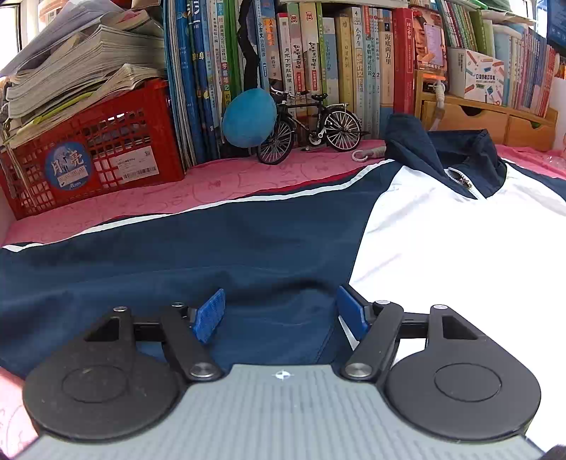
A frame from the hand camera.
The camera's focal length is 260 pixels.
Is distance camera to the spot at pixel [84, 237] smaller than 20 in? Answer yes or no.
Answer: Yes.
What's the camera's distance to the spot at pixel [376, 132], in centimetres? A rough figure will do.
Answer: The camera is 39 cm from the spot at pixel [376, 132].
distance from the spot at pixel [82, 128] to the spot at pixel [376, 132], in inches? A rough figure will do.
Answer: Estimated: 17 in.
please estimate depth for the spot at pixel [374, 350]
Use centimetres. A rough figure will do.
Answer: 7 cm or so.
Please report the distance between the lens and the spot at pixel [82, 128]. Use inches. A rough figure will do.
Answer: The depth is 10 in.
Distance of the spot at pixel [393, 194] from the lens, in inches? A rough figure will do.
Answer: Close to 9 in.
